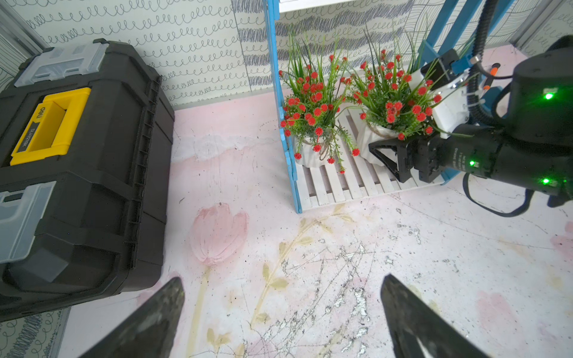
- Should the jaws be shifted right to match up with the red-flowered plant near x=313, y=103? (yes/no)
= yes
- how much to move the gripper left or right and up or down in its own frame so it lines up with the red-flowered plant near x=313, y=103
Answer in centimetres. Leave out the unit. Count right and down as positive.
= [4.0, -4.6]
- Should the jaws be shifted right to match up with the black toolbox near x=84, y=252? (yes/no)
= no
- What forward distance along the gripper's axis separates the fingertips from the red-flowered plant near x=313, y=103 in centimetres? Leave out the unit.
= 21.7
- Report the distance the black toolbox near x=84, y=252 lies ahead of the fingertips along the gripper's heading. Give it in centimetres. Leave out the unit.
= 9.4
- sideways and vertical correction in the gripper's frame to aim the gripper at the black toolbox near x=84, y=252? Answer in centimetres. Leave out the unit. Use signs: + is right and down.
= [-21.3, 7.9]
